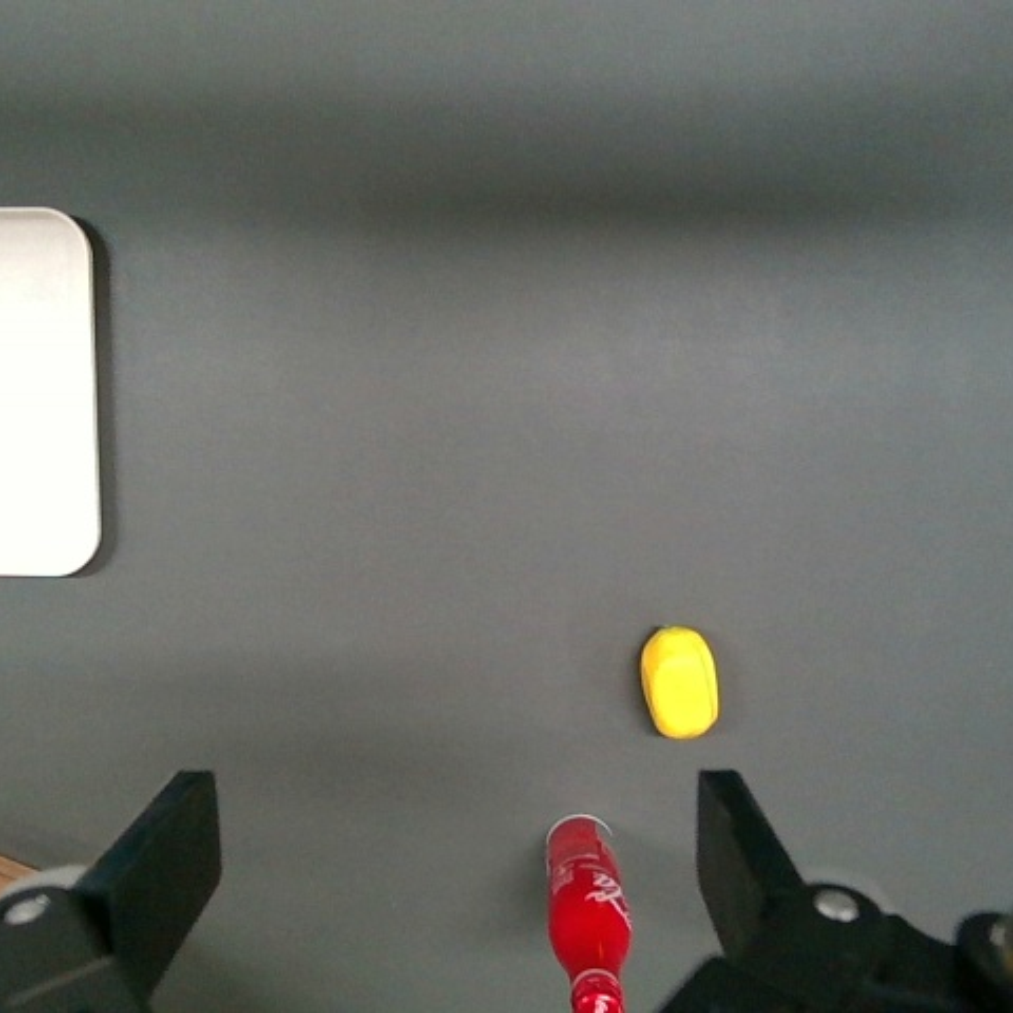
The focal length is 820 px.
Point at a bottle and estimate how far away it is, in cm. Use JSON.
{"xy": [585, 916], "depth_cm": 48.7}
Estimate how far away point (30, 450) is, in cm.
59.8
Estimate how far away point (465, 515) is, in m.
0.599
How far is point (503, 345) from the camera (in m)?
0.588
